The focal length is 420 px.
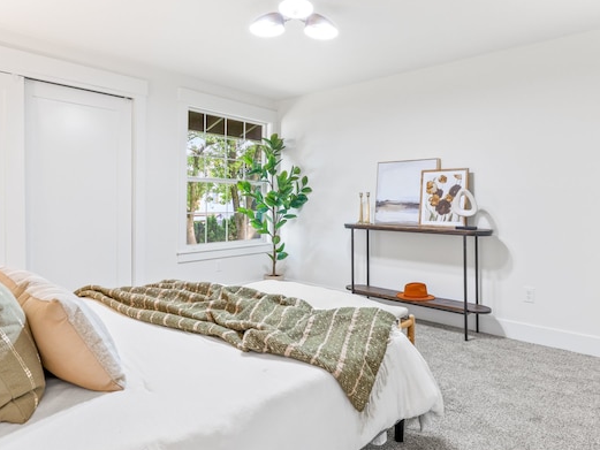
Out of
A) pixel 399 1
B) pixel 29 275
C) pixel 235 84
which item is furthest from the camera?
pixel 235 84

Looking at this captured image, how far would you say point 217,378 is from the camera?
4.42 ft

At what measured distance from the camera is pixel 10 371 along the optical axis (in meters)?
1.08

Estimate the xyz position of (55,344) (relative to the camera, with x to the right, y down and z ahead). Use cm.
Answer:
(-71, 35, 120)

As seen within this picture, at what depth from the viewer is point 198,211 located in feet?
15.0

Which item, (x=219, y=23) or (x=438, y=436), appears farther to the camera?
(x=219, y=23)

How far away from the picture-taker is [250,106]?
4.91m

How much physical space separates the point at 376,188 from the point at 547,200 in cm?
156

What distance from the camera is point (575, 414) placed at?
227cm

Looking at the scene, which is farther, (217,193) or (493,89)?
(217,193)

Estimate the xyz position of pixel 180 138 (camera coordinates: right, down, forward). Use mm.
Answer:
(-1246, -900, 4239)

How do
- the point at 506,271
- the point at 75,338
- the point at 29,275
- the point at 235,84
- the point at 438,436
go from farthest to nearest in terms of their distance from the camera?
1. the point at 235,84
2. the point at 506,271
3. the point at 438,436
4. the point at 29,275
5. the point at 75,338

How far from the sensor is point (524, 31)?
314cm

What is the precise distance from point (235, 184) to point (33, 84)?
2279mm

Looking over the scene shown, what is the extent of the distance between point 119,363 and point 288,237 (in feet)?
13.1

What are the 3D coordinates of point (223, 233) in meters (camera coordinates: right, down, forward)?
(-0.89, 0.09, 4.86)

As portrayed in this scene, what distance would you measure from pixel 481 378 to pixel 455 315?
4.04 feet

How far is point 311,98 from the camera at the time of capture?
4903 mm

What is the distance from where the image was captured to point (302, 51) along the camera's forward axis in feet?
11.5

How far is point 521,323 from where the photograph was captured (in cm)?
355

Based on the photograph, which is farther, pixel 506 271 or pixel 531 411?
pixel 506 271

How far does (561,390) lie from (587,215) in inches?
54.6

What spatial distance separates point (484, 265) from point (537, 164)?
3.14 feet
